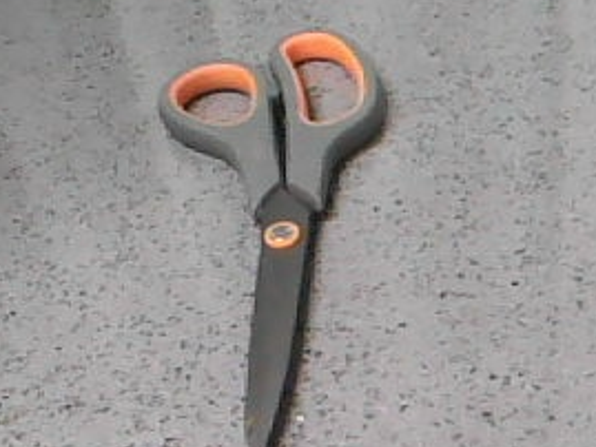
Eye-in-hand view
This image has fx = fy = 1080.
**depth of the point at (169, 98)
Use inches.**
15.5 in

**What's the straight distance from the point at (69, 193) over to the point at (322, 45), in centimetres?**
11.1 cm

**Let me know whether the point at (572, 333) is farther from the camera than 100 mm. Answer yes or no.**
Yes

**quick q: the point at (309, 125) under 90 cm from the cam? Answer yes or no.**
Yes

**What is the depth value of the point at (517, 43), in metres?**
0.411 m

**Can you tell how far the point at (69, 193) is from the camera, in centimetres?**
37.3 cm

